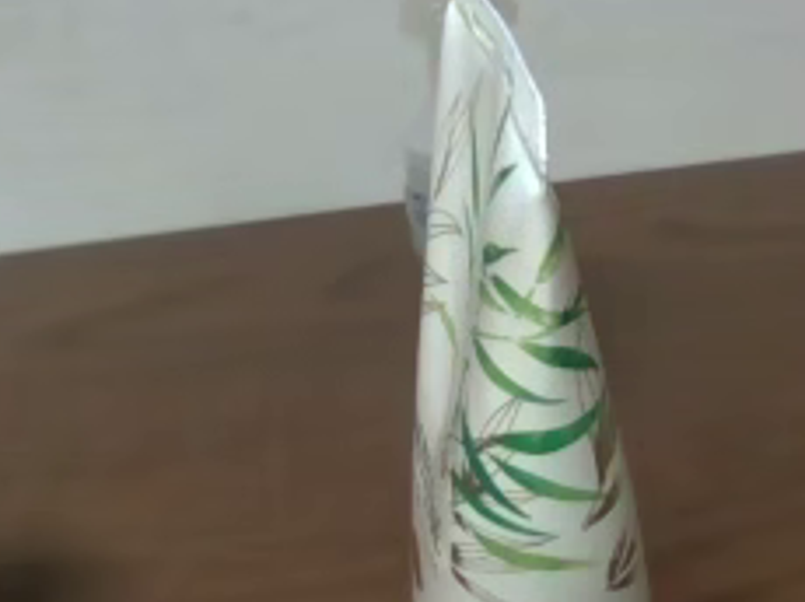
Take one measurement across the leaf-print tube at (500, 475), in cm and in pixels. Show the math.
Actual size ≈ 3.2 cm
Endpoints: (416, 482), (626, 467)
Size in pixels = √((626 − 416)² + (482 − 467)²) = 211 px
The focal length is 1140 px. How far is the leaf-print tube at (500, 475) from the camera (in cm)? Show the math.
Depth = focal length × actual size ÷ size in pixels = 1140 × 3.2 ÷ 211 = 17.3 cm
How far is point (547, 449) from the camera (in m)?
0.163
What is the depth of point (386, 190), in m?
0.600
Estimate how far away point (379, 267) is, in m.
0.547
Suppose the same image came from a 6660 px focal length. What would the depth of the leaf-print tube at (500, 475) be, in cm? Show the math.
Depth = focal length × actual size ÷ size in pixels = 6660 × 3.2 ÷ 211 = 101.0 cm
